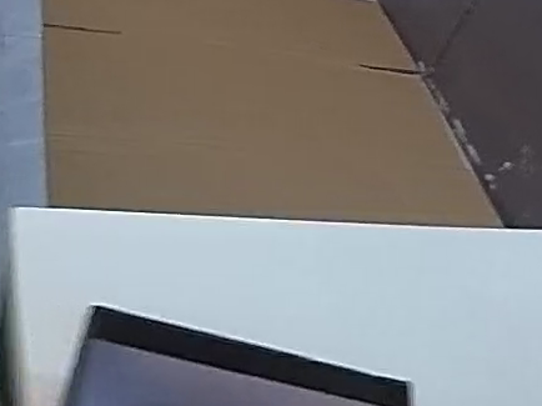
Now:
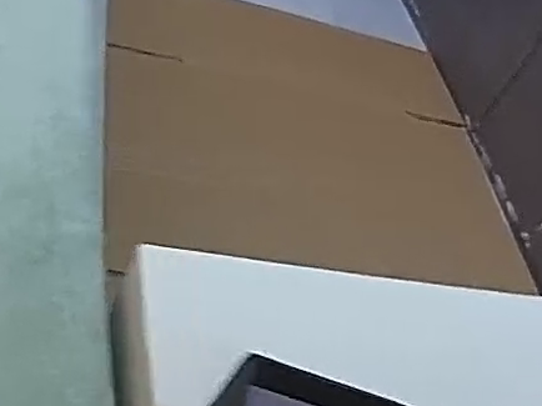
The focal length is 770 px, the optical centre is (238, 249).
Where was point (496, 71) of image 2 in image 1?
[444, 14]
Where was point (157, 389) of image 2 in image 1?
[29, 357]
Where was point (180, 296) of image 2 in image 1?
[51, 257]
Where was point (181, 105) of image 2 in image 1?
[121, 78]
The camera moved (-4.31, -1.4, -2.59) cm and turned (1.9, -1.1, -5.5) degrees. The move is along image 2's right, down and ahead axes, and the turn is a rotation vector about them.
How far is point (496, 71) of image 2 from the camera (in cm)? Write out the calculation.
Same point in image 1: (444, 14)
Lens distortion: too large to triangulate
Estimated depth: about 134.8 cm
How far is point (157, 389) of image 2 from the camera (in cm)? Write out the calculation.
Same point in image 1: (29, 357)
Lens distortion: too large to triangulate
Estimated depth: about 29.5 cm
